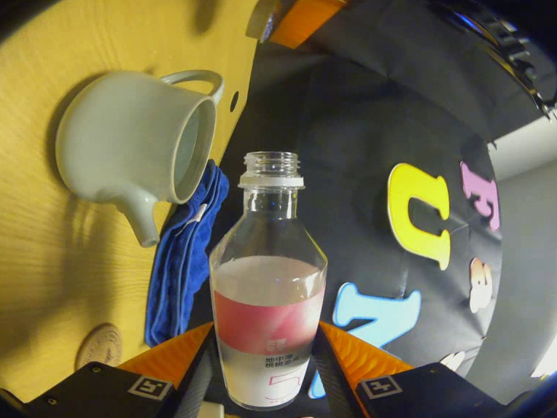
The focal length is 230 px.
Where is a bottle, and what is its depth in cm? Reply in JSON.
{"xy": [268, 261], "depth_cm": 10.0}
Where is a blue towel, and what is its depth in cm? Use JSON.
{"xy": [181, 263], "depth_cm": 17.4}
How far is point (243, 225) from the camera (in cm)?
11.0
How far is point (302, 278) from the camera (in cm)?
9.8
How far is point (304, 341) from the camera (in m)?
0.107
